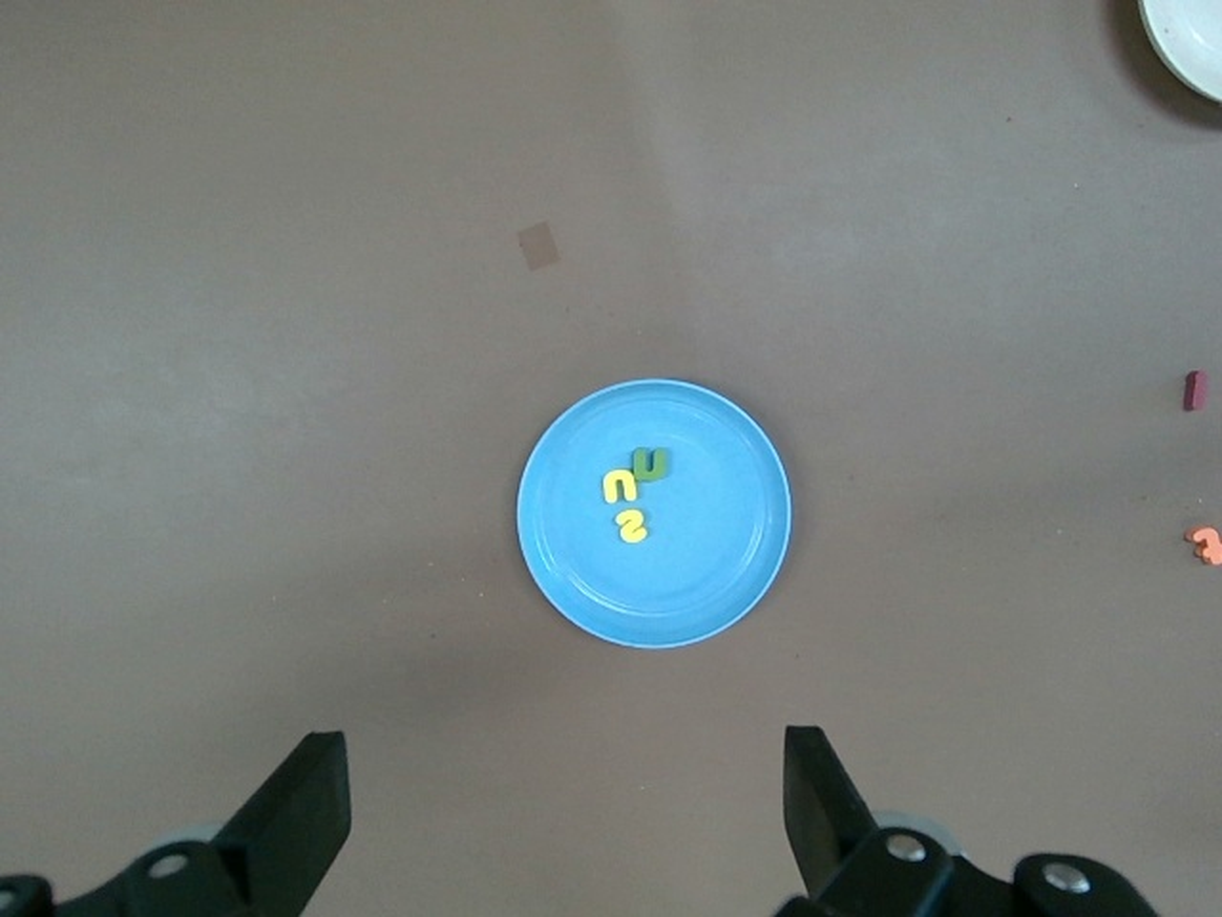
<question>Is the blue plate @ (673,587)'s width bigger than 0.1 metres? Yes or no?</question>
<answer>Yes.</answer>
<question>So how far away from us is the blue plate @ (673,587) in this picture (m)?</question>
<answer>0.561</answer>
